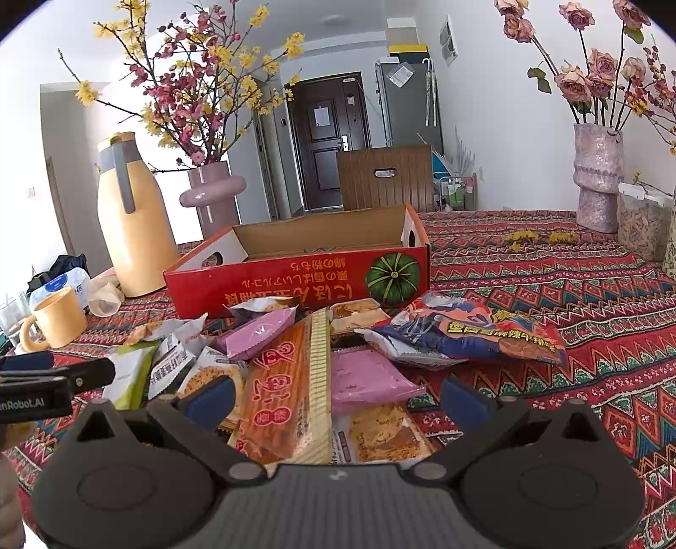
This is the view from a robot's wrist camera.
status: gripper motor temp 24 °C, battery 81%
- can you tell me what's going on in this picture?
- a robot gripper is facing a pile of packaged snacks in front of an open box on a patterned tablecloth, with vases of flowers and a door behind.
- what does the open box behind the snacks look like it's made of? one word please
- cardboard
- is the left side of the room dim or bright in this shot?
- very bright, a bit washed out
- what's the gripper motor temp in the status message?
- 24 °C
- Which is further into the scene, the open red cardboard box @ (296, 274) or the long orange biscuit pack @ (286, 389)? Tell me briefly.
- Probably the open red cardboard box.
